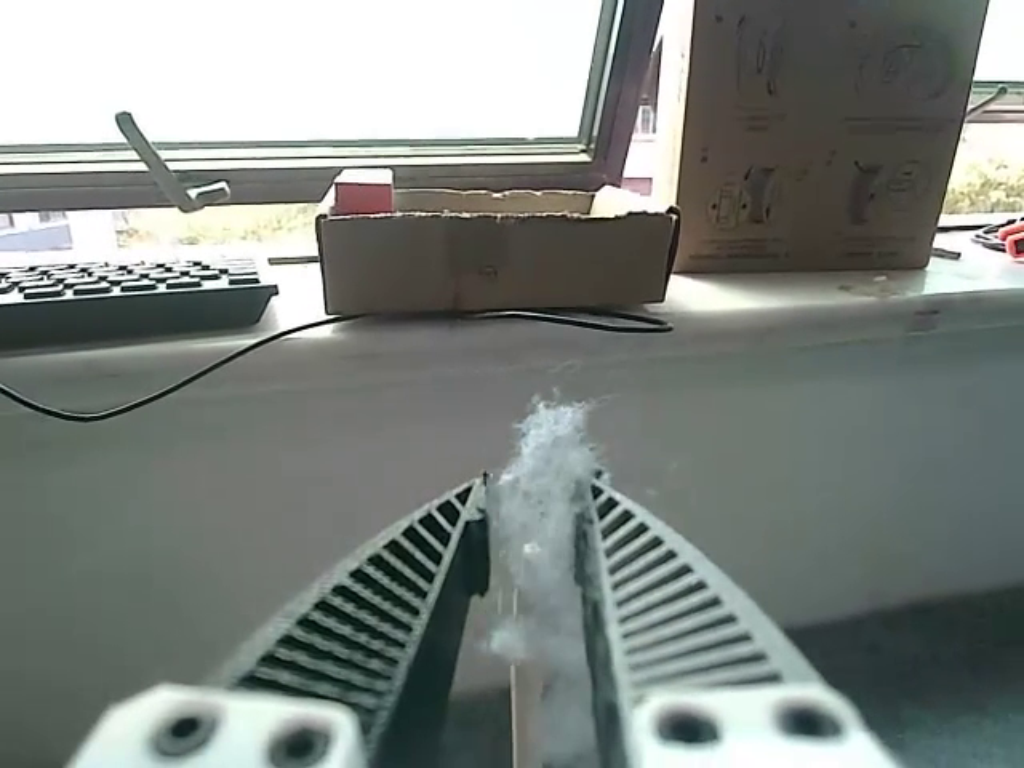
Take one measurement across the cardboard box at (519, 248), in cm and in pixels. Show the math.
True size ≈ 17.6 cm
Opposite edges: (321, 253), (674, 245)
Apparent size = sqrt((674 - 321)^2 + (253 - 245)^2) = 353 px
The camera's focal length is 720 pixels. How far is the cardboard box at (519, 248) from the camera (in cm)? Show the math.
Depth = focal length * true size / apparent size = 720 * 17.6 / 353 = 35.9 cm
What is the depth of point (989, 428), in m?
0.509
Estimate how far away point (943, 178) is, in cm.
45.4
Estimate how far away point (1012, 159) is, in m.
0.994
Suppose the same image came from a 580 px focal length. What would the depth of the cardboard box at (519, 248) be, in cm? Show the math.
Depth = focal length * true size / apparent size = 580 * 17.6 / 353 = 28.9 cm
